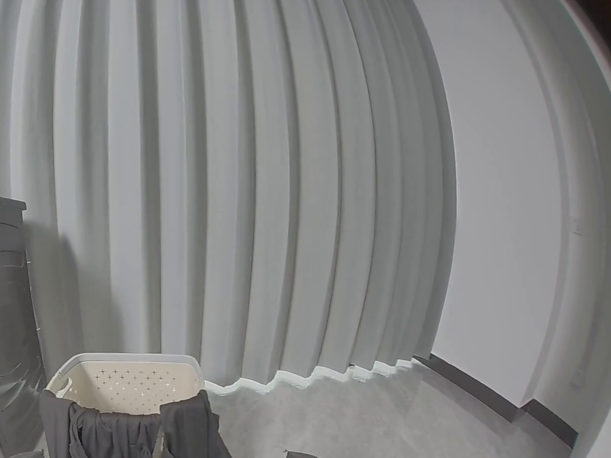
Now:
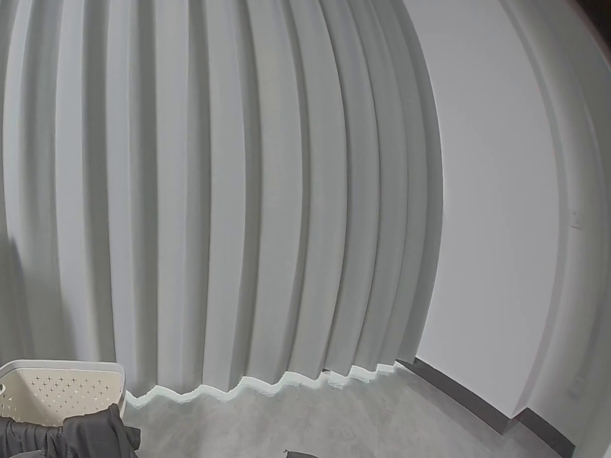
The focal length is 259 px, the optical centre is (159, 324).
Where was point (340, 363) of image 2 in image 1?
[364, 358]
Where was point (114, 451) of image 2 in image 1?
[203, 436]
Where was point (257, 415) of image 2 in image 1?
[296, 405]
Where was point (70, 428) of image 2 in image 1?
[168, 414]
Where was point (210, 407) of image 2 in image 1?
[252, 399]
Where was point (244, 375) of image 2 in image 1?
[279, 370]
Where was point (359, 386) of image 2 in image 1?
[381, 380]
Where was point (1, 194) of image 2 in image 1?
[51, 190]
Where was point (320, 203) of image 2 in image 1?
[351, 210]
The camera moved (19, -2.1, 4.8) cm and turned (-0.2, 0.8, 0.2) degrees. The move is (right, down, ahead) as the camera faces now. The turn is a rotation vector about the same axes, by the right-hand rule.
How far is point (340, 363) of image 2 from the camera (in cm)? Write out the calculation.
In image 1: (364, 358)
Lens distortion: too large to triangulate
Estimated depth ≈ 118.5 cm
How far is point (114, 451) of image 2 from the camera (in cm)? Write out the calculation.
In image 1: (203, 436)
Lens distortion: too large to triangulate
Estimated depth ≈ 50.6 cm
